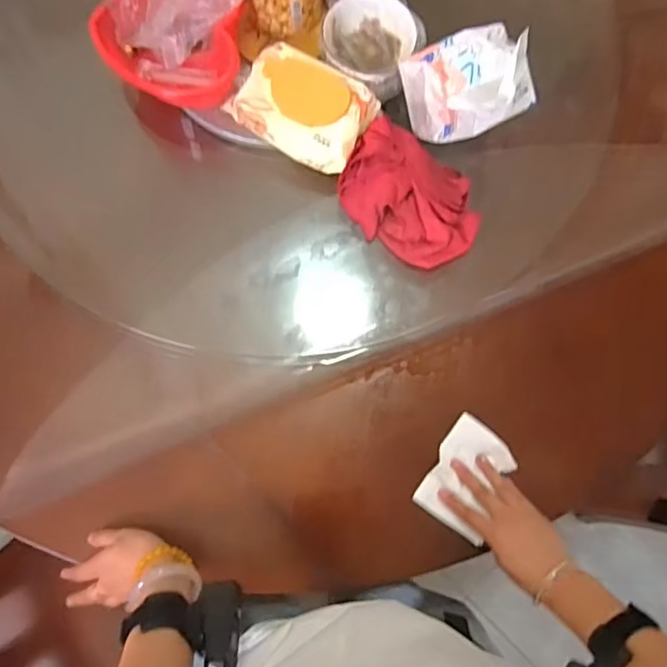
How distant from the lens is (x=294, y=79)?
646mm

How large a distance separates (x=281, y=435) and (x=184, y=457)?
109 millimetres

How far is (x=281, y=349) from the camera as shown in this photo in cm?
66.4

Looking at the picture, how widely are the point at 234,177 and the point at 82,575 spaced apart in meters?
0.568

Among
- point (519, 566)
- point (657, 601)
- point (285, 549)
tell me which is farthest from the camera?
point (657, 601)

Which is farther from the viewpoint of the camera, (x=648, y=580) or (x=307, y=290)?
(x=648, y=580)

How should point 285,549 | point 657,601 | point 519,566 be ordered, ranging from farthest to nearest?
point 657,601 → point 285,549 → point 519,566

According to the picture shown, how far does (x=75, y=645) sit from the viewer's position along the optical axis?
104.0 centimetres

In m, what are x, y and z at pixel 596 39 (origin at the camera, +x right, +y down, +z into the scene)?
(0.362, -0.405, 0.788)

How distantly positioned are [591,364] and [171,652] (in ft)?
1.781

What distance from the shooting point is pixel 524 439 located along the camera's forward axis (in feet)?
2.220

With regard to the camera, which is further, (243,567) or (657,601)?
(657,601)

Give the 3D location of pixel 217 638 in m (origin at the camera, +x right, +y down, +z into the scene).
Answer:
(-0.101, 0.268, 0.511)

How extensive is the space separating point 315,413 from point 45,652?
2.451ft

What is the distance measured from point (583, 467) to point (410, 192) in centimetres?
37.9

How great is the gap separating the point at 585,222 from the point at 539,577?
0.408 metres

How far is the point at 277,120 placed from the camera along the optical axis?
0.648 metres

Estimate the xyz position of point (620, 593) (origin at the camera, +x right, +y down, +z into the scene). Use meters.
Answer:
(0.699, 0.633, 1.417)

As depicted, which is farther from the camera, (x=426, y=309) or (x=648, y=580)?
(x=648, y=580)

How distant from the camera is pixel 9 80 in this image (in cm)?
73.1

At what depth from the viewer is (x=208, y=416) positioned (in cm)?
64.4

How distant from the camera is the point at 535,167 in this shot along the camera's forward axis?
676 mm

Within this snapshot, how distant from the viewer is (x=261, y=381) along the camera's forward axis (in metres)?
0.659
